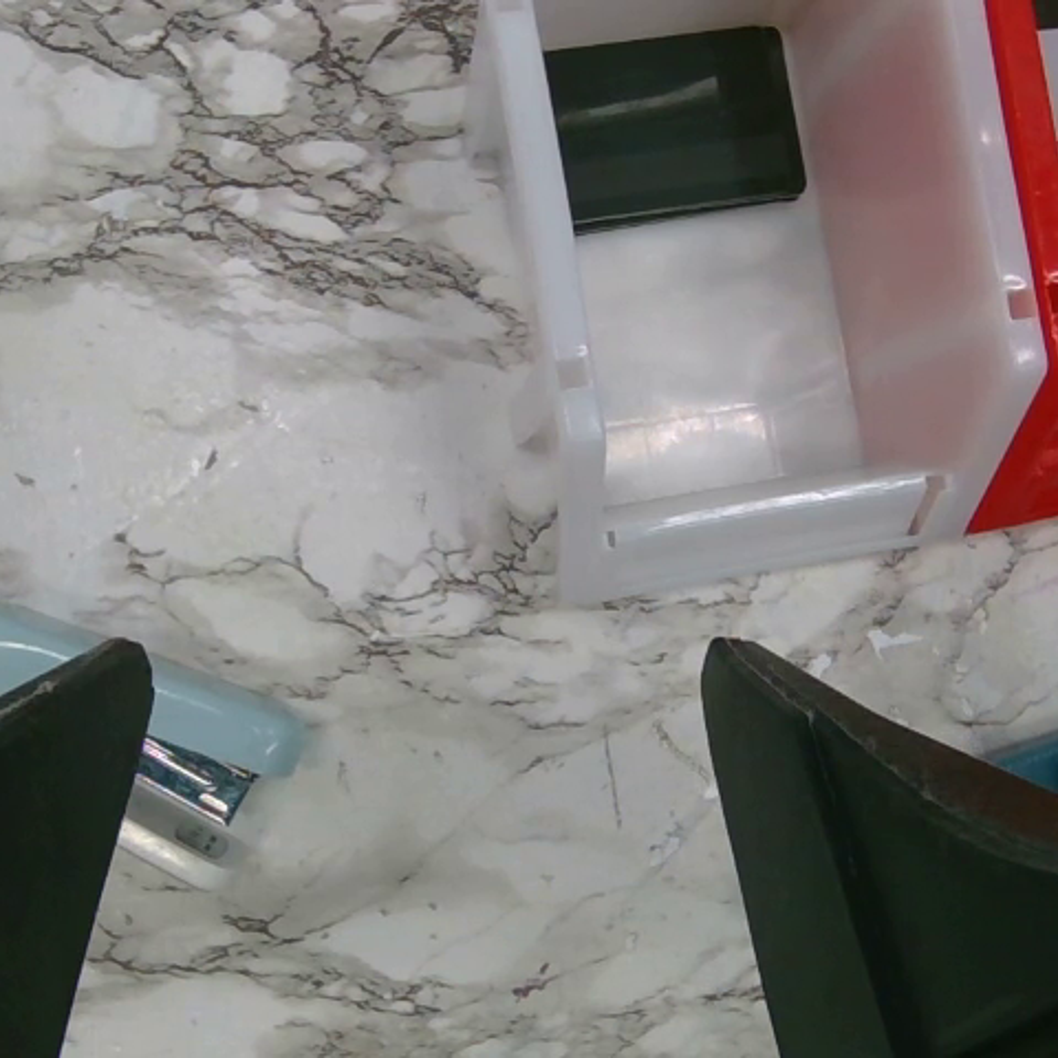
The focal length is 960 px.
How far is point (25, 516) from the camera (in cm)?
28.4
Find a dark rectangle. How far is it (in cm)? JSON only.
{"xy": [671, 109], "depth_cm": 29.5}
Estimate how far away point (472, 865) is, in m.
0.293
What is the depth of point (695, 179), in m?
0.295
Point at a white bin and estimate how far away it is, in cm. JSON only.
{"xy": [787, 375], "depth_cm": 30.2}
